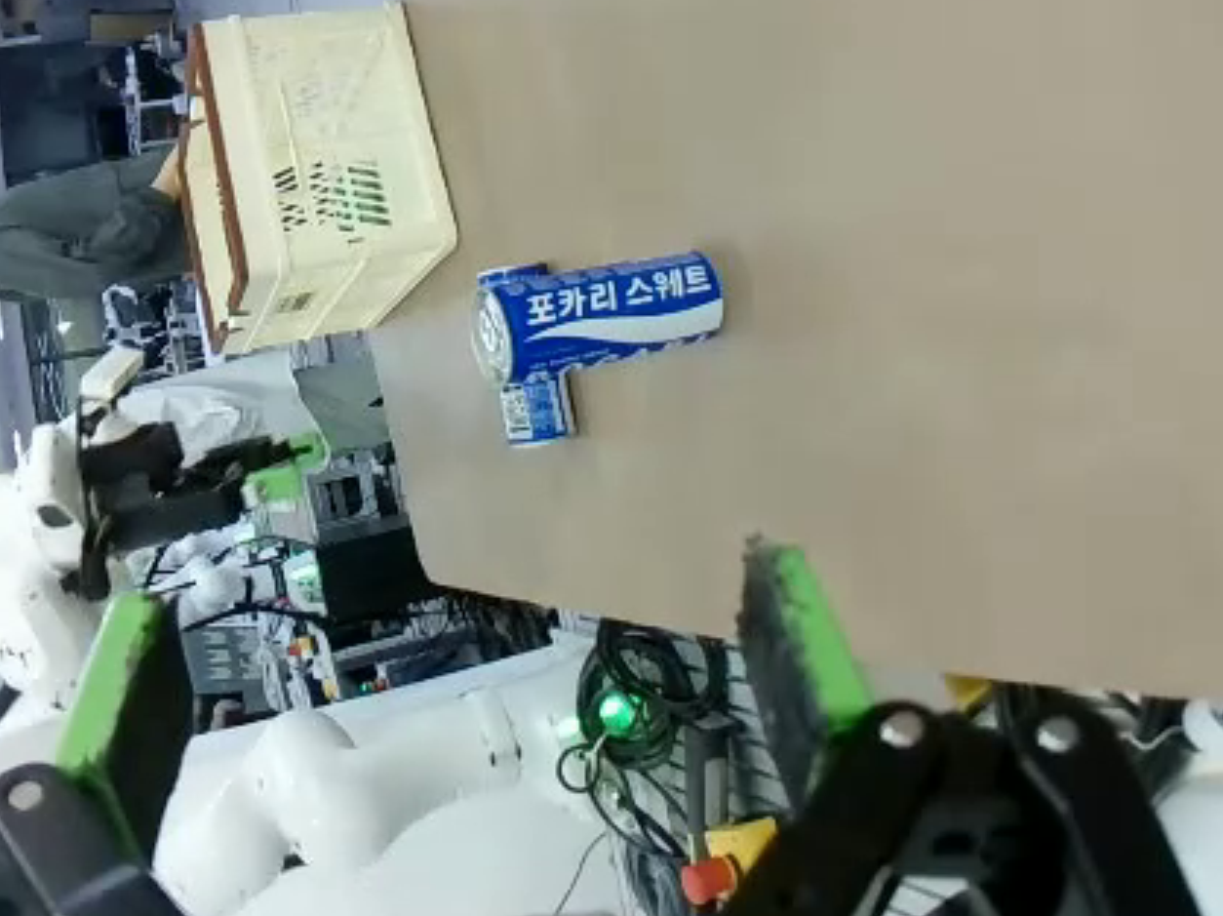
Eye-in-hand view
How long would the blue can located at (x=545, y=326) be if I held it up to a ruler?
Approximately 13.8 cm.
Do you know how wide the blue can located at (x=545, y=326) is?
Approximately 4.8 cm.
